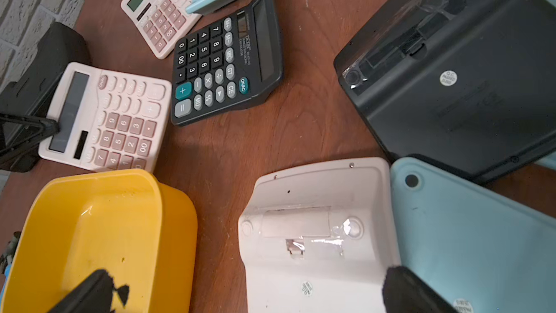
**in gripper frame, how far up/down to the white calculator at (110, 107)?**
down 4.9 centimetres

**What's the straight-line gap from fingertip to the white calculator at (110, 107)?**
around 31.2 centimetres

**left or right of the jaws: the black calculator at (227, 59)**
left

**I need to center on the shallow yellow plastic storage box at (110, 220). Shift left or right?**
left

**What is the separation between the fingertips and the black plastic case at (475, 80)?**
around 17.2 centimetres

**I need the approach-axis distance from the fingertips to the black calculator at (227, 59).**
around 24.7 centimetres

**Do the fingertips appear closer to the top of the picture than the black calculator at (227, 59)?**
no

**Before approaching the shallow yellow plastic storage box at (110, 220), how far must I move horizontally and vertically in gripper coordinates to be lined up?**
left 18.0 centimetres; down 17.3 centimetres

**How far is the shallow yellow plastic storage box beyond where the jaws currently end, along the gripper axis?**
around 20.4 centimetres

